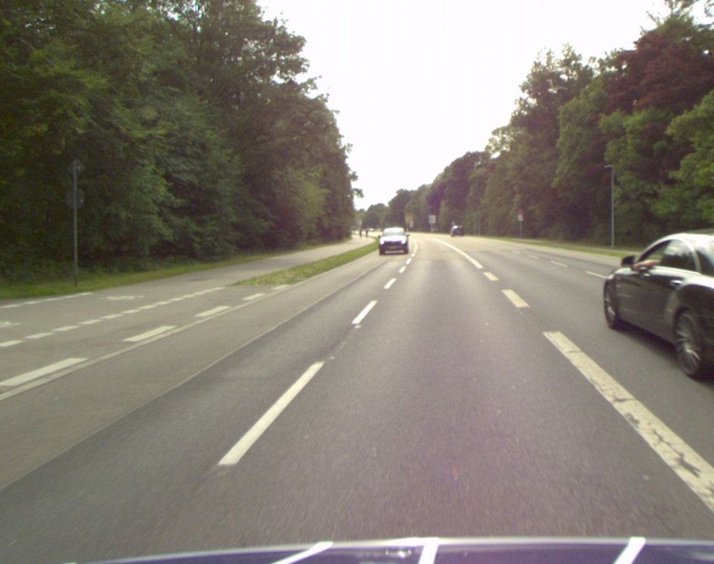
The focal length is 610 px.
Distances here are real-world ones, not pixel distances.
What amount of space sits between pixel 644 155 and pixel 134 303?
3689cm

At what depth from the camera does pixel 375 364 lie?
7.66 m

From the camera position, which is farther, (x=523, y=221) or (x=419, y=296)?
(x=523, y=221)

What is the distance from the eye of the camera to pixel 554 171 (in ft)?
177

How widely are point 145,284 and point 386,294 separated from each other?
9109 millimetres

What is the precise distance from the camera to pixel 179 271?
80.4ft

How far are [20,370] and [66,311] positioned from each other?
589 centimetres

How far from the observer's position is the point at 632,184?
109 feet

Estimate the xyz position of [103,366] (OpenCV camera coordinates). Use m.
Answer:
(-3.31, 1.09, 8.76)

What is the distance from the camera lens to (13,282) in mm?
19682

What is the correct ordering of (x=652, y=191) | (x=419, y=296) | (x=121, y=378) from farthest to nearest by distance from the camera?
(x=652, y=191), (x=419, y=296), (x=121, y=378)

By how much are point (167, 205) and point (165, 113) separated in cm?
417

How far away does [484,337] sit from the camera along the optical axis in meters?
9.08

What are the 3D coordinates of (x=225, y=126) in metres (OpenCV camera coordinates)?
(-7.44, -9.16, 36.15)

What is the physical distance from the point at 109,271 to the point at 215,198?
352 inches

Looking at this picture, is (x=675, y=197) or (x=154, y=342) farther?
(x=675, y=197)

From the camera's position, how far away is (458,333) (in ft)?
31.4

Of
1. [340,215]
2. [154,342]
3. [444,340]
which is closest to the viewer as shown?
[444,340]

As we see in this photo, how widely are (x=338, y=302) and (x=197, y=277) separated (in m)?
10.3

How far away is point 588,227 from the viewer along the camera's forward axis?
173ft

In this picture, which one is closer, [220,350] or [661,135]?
[220,350]

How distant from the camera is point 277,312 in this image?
524 inches

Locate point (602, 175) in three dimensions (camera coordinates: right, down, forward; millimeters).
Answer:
(19634, -8360, 45614)
